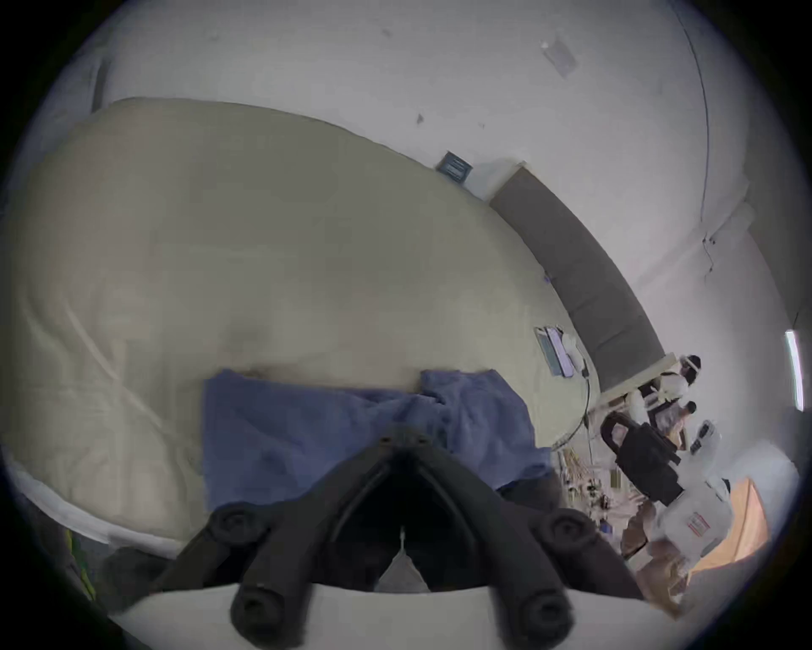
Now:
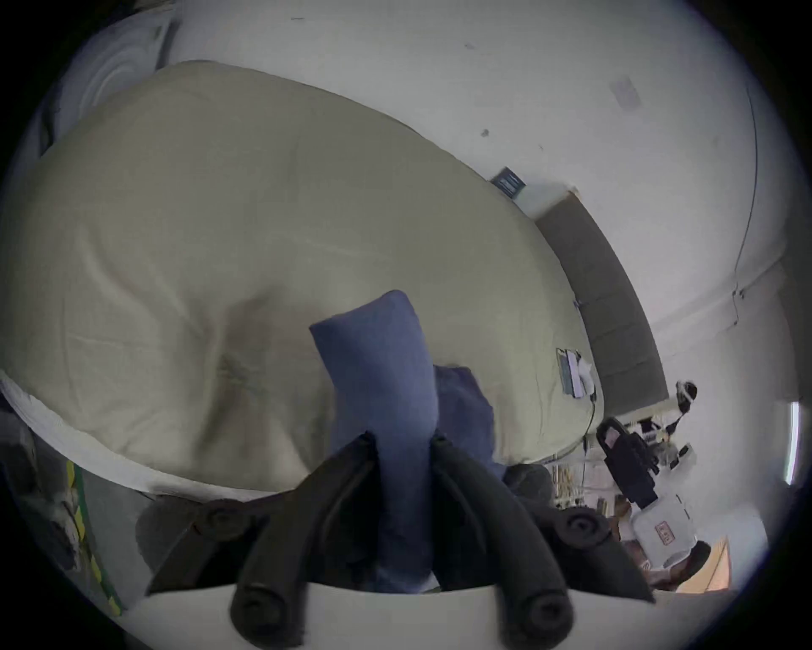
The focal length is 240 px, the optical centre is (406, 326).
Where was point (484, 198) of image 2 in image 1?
[431, 188]
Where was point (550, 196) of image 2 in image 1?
[500, 174]
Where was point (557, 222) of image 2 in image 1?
[512, 199]
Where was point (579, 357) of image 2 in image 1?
[561, 333]
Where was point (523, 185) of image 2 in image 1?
[470, 168]
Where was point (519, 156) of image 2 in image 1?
[460, 138]
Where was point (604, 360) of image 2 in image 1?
[589, 330]
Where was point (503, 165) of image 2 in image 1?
[446, 150]
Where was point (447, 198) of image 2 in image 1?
[385, 188]
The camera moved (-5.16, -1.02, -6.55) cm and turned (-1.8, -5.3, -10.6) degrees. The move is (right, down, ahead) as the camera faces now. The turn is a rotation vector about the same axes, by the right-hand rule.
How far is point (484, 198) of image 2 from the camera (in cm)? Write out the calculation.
Same point in image 1: (431, 188)
Lens distortion: too large to triangulate
Depth by eye ≈ 79.3 cm
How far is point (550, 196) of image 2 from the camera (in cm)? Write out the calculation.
Same point in image 1: (500, 174)
Lens distortion: too large to triangulate
Depth by eye ≈ 110.2 cm
